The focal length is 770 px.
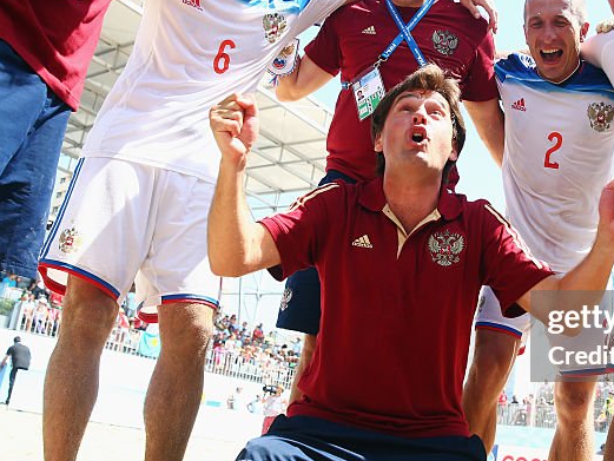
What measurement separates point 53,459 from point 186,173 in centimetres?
132

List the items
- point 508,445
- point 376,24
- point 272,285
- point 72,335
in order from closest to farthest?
point 72,335, point 376,24, point 508,445, point 272,285

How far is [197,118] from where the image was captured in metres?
3.77

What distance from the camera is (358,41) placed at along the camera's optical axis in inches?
158

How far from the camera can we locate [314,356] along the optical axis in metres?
2.93

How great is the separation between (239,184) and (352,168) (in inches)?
51.6

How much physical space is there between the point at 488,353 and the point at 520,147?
1.15 meters

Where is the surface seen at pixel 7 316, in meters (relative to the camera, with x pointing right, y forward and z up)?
(-5.93, 16.56, -1.71)

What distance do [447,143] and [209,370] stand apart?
16.7 meters

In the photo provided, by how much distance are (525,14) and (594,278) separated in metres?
2.17

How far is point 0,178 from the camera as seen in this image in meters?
2.63

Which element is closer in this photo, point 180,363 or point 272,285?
point 180,363

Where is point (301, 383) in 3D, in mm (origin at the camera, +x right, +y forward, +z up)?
(-16, 3003, -584)

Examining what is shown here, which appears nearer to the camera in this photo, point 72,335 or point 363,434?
point 363,434

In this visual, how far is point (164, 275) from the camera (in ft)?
11.7

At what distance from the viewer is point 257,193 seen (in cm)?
2913

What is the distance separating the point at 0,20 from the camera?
8.28ft

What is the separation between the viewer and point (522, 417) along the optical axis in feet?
56.6

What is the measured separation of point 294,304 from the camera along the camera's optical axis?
11.7ft

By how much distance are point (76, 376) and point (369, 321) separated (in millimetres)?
1280

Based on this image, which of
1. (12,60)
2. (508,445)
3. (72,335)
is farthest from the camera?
(508,445)

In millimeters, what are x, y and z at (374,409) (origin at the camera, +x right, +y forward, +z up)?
(231, 2636, -607)

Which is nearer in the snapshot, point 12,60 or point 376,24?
point 12,60
